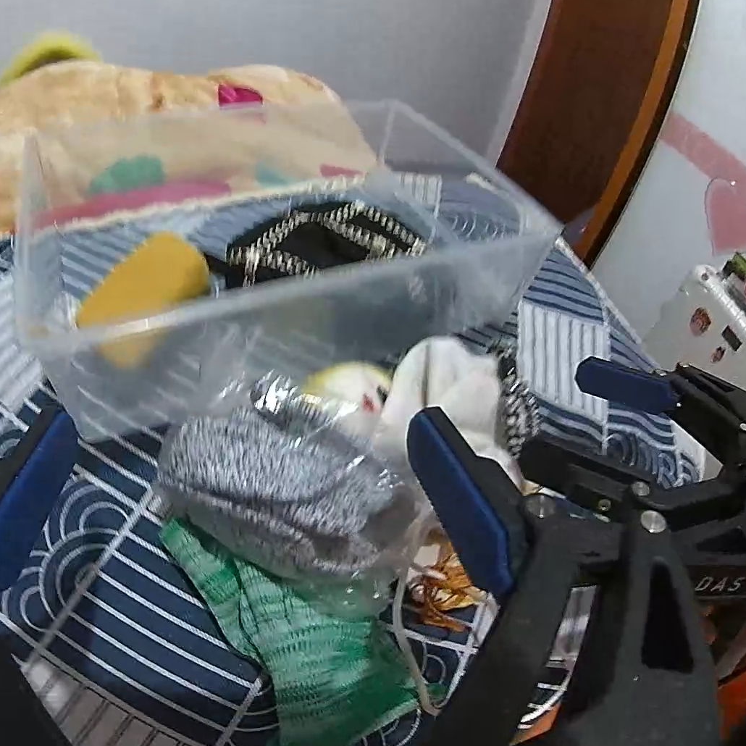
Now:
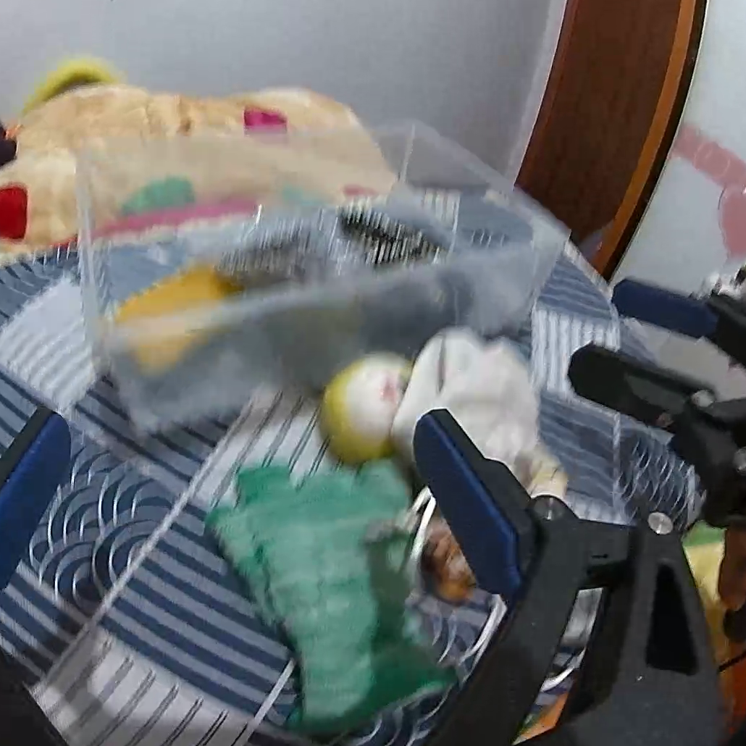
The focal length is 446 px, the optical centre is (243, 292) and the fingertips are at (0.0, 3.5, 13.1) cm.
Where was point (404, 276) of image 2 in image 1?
[381, 268]
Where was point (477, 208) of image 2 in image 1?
[460, 192]
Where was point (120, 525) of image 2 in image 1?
[68, 542]
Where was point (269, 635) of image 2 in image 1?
[234, 654]
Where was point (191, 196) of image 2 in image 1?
[160, 175]
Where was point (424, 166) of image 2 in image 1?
[403, 147]
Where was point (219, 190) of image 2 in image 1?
[190, 168]
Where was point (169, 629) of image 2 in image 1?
[123, 650]
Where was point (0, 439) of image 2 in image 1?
out of view
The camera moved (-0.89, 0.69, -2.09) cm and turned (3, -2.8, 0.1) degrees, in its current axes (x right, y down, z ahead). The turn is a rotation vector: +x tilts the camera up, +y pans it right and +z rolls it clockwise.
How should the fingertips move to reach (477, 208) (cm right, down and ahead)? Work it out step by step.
In image 1: (460, 192)
Lens distortion: too large to triangulate
Depth ~ 27.2 cm
Right of the camera ~ 16.0 cm
Down from the camera ~ -5.7 cm
Offset = (right, down, depth) - fingertips = (16.0, -5.7, 27.2) - (0.0, 3.5, 13.1) = (16.0, -9.2, 14.1) cm
Would closing now pinch that exact spot? no
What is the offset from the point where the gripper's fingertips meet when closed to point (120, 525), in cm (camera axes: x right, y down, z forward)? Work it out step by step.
In image 1: (68, 542)
Lens distortion: too large to triangulate
Depth ~ 16.4 cm
Right of the camera ~ -5.2 cm
Down from the camera ~ 9.8 cm
Offset = (right, down, depth) - fingertips = (-5.2, 9.8, 16.4) - (0.0, 3.5, 13.1) = (-5.2, 6.3, 3.3) cm
Would closing now pinch that exact spot? no
